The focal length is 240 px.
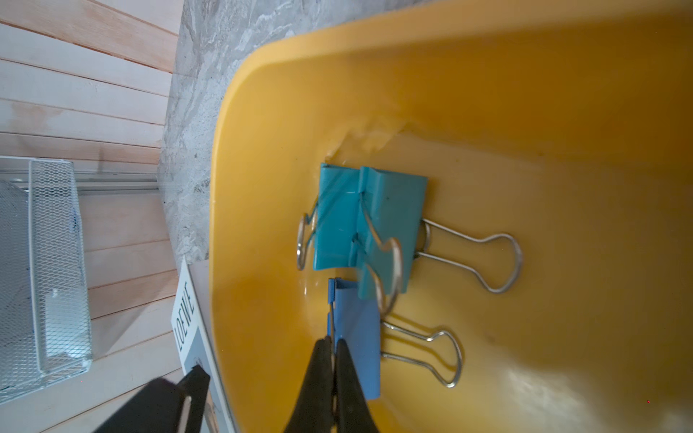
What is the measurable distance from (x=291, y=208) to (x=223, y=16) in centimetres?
21.9

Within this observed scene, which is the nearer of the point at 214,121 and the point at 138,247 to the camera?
the point at 214,121

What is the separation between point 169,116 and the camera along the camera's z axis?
0.42 m

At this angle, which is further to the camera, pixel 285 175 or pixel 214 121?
pixel 214 121

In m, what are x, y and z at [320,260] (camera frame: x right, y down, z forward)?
(-0.006, 0.023, 0.130)

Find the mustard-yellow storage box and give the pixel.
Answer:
(525, 94)

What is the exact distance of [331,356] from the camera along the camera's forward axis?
0.273 ft

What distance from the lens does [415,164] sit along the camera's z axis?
11.1 centimetres

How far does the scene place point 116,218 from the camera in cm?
53.8

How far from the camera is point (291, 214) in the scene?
0.15 m

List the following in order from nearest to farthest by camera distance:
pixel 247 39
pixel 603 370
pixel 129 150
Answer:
pixel 603 370, pixel 247 39, pixel 129 150

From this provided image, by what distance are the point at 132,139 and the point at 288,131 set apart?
0.56 metres

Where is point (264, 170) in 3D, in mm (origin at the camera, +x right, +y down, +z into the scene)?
(-36, -22, 130)

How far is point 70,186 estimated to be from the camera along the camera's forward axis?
0.44 m

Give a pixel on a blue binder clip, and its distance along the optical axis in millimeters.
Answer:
[358,337], 118 millimeters

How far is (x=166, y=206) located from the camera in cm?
50.1

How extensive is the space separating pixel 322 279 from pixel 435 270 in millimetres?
76

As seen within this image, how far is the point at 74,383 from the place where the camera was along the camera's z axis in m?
0.40

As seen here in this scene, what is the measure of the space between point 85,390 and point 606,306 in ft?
2.13
